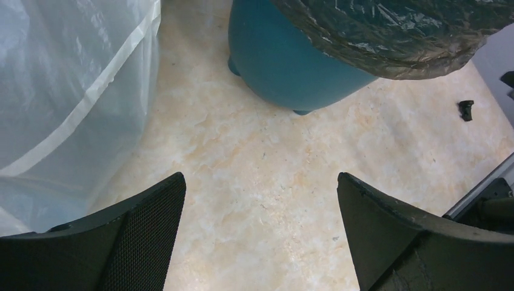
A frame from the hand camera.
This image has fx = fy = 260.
### I need to center on the trash bag at (411, 39). Shift left or right?
right

### Find the distance between the trash bag at (411, 39) and the camera. [m] Just the number.
0.173

